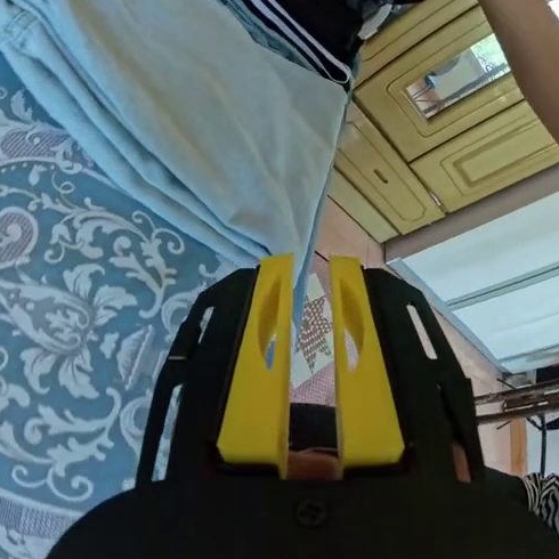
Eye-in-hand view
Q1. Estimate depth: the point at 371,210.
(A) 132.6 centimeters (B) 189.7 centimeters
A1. B

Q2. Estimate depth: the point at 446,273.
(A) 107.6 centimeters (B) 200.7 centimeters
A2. B

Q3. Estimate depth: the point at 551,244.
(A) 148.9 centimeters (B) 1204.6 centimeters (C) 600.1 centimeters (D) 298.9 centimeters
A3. A

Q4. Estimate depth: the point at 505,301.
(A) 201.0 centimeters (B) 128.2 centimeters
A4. A

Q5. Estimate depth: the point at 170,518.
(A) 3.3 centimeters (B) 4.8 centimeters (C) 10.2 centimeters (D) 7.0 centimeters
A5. B

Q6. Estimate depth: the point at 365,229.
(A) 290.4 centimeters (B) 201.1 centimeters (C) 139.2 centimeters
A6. B

